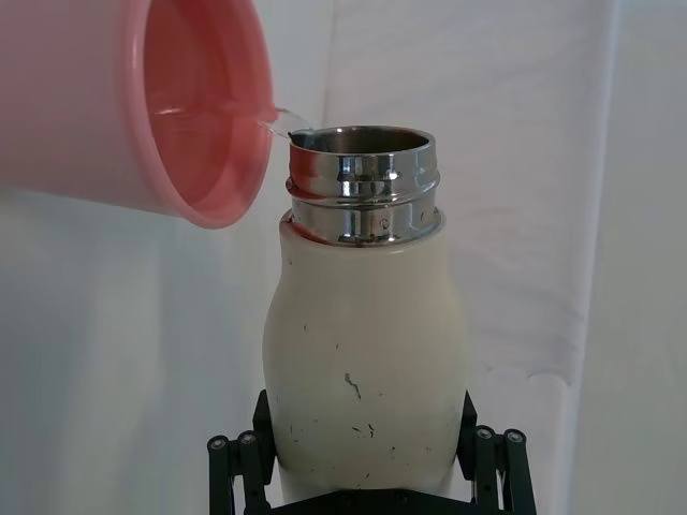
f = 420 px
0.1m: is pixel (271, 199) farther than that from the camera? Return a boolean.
True
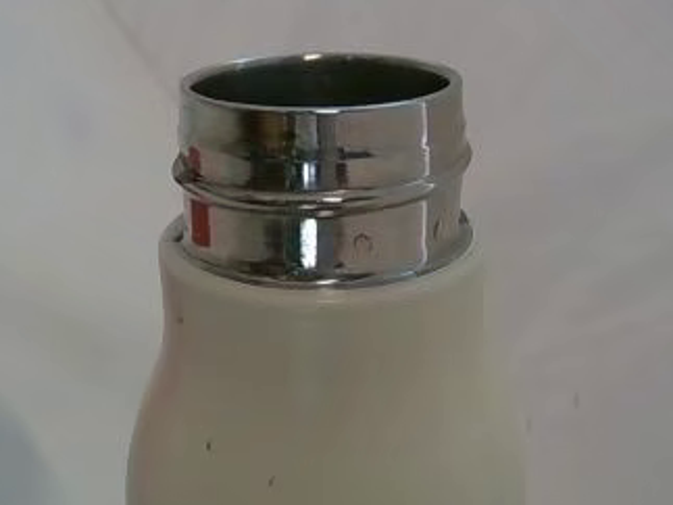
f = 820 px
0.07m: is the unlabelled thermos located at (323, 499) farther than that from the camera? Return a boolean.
True
